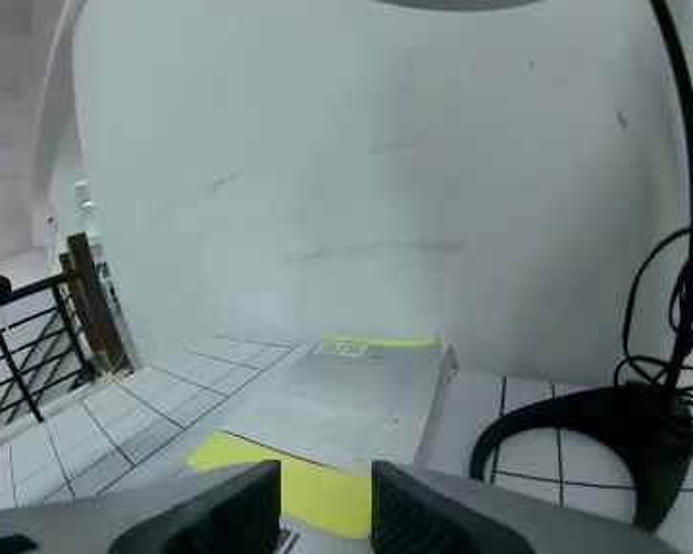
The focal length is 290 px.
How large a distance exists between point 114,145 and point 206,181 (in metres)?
0.571

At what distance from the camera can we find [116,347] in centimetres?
201.5

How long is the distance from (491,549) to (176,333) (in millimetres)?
928

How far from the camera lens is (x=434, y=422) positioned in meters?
0.241

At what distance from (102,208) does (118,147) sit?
343 mm

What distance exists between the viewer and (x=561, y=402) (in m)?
0.211

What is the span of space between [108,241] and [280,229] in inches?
39.23

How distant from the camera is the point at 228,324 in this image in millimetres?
600

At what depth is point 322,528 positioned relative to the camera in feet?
0.490

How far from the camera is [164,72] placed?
515 millimetres

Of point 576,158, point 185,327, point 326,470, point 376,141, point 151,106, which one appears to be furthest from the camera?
point 185,327

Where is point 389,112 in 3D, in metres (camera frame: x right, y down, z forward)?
(0.051, -0.190, 0.319)

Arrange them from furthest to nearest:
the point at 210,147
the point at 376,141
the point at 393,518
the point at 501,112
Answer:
the point at 210,147
the point at 376,141
the point at 501,112
the point at 393,518

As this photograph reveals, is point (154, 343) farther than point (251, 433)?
Yes

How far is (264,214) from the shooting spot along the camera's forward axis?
46.1 centimetres

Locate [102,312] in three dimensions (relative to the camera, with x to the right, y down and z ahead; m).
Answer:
(-2.018, 0.237, 1.940)

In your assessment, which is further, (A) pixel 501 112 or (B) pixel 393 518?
(A) pixel 501 112

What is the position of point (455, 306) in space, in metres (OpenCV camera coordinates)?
(0.128, 0.033, 0.332)

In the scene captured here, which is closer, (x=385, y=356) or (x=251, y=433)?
(x=251, y=433)

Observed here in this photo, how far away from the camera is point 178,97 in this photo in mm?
510

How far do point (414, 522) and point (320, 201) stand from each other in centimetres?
38.0

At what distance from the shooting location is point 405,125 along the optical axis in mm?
315

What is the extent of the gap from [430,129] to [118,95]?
3.030 feet
